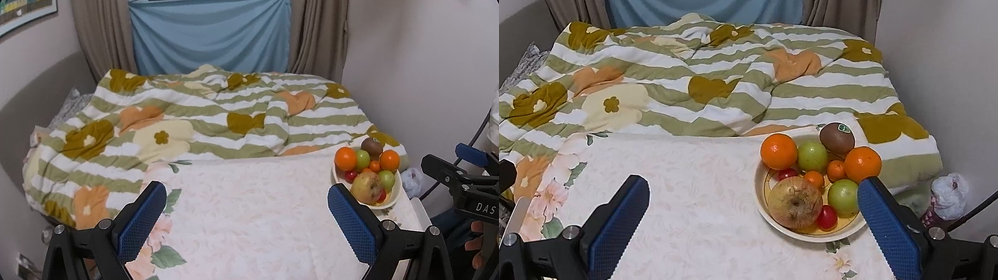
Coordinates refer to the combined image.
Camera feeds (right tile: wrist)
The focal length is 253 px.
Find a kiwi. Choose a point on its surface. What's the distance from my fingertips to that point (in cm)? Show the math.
Where the fingertips would meet: pixel (753, 178), depth ≈ 12.9 cm
Kiwi: pixel (837, 136), depth ≈ 37.4 cm
Ahead = object depth - fingertip depth = 37.4 - 12.9 = 24.5 cm
Right of the fingertips ≈ 13.3 cm
Down from the fingertips ≈ 0.7 cm
Total distance = √(ahead² + right² + down²) = √(24.5² + 13.3² + 0.7²) = 27.9 cm
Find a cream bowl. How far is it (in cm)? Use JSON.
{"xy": [762, 206], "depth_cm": 33.5}
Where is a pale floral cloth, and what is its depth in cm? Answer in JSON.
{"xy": [702, 222], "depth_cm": 34.6}
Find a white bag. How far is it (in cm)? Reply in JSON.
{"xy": [949, 193], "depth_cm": 58.2}
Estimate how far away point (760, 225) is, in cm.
34.0
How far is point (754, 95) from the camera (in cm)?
79.7
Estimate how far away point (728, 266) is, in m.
0.292
